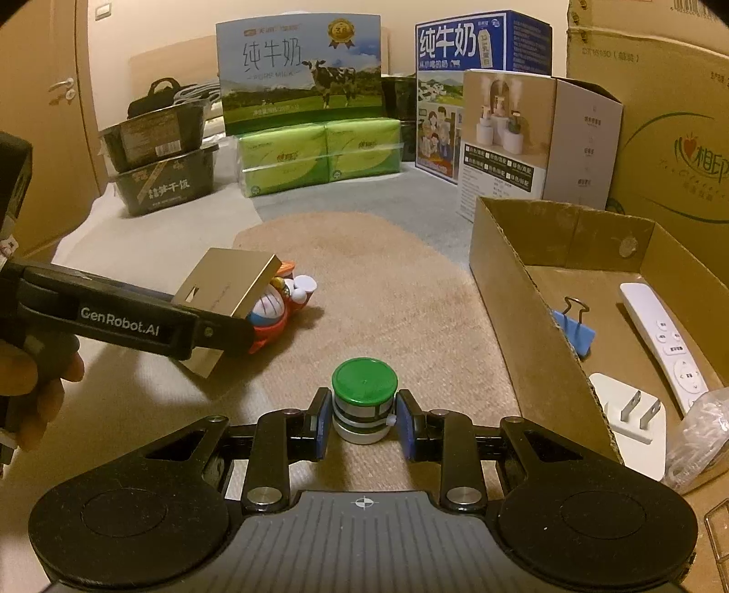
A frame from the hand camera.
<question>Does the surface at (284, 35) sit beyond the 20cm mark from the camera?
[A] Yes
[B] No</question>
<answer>A</answer>
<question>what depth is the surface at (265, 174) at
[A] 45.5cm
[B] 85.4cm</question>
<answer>A</answer>
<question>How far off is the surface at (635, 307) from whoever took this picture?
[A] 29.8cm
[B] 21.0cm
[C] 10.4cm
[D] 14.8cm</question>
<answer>B</answer>
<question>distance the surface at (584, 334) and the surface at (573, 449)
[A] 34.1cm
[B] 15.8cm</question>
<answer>B</answer>
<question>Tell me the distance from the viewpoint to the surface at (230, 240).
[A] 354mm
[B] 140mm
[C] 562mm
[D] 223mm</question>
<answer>A</answer>
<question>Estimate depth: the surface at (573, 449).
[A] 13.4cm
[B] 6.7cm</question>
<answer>B</answer>
